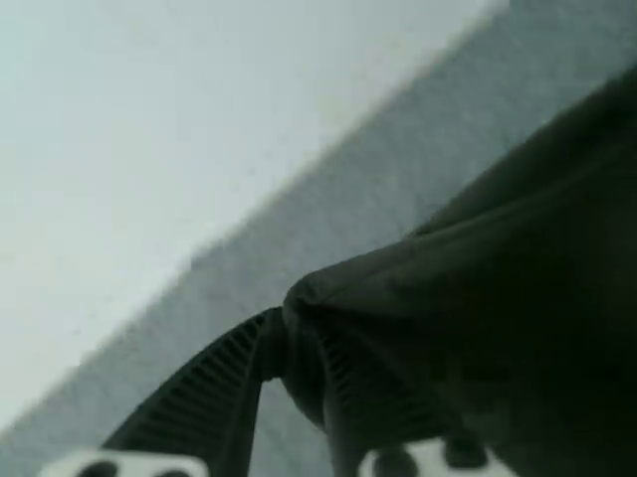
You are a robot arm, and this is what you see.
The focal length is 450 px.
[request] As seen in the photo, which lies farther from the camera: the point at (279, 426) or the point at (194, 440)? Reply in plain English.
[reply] Out of the point at (279, 426) and the point at (194, 440), the one further from the camera is the point at (279, 426).
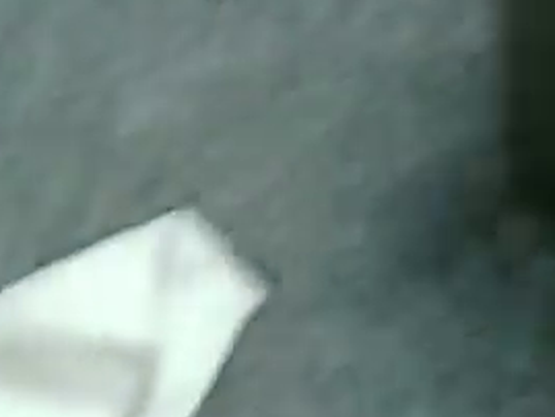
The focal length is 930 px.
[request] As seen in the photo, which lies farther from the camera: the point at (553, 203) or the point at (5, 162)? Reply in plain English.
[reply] Out of the point at (553, 203) and the point at (5, 162), the one further from the camera is the point at (5, 162).
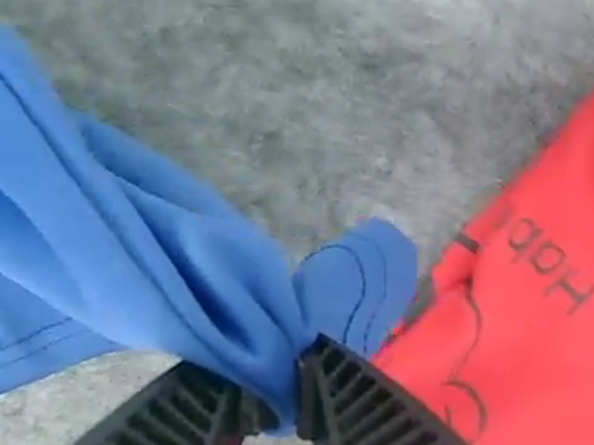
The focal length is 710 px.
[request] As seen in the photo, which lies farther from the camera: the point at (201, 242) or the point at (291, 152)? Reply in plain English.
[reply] Out of the point at (201, 242) and the point at (291, 152), the one further from the camera is the point at (291, 152).
